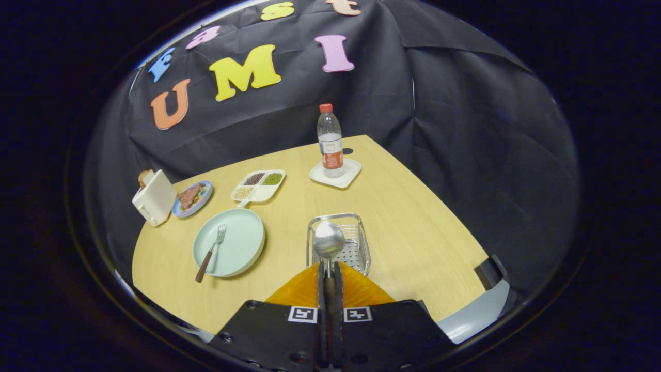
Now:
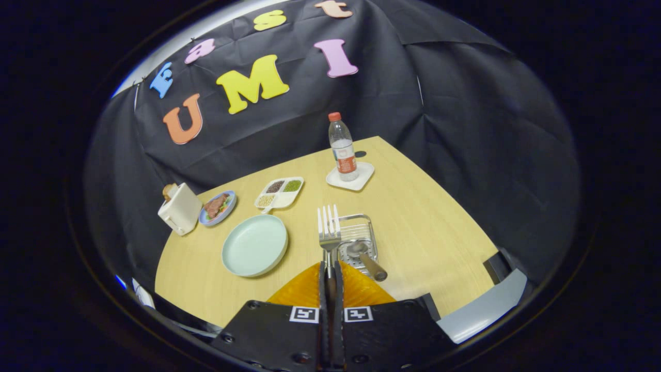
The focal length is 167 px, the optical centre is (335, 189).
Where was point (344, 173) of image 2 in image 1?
[330, 169]
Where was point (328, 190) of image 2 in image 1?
[311, 186]
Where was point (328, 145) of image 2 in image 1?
[315, 139]
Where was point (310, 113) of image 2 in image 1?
[298, 106]
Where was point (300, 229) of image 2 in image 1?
[278, 225]
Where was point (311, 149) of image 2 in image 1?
[295, 143]
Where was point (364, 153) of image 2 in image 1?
[351, 150]
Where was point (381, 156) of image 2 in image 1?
[369, 155]
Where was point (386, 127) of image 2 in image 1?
[374, 127]
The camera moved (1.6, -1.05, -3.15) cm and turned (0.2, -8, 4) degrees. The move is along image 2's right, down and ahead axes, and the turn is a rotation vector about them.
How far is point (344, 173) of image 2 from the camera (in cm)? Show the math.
Match in image 1: (330, 169)
Lens distortion: small
With the camera's turn undone = (330, 169) rotated by (-0.2, 8, -4) degrees = (352, 169)
Shift in x = 352 - 344 = 8 px, too small to triangulate
Estimated depth ≈ 49.3 cm
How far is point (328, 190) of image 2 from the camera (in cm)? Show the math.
Match in image 1: (311, 186)
Lens distortion: small
With the camera's turn undone = (311, 186) rotated by (-0.2, 8, -4) degrees = (334, 187)
Shift in x = 334 - 328 = 6 px, too small to triangulate
Estimated depth ≈ 50.7 cm
